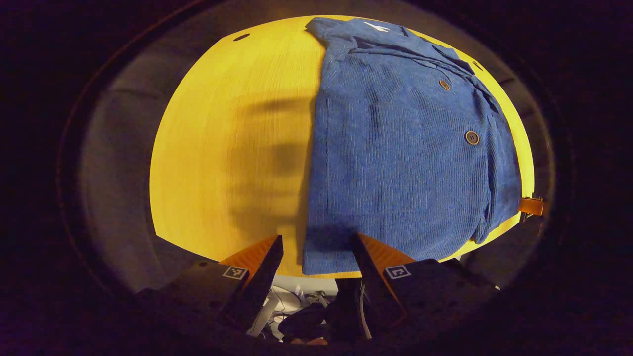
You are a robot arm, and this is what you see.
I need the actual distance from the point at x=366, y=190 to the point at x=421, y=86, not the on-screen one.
about 7.5 inches
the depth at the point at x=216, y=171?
about 7.5 inches
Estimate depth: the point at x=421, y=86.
about 5.8 inches
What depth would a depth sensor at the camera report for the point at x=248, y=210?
about 7.2 inches
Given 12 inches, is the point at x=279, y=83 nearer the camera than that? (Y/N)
Y
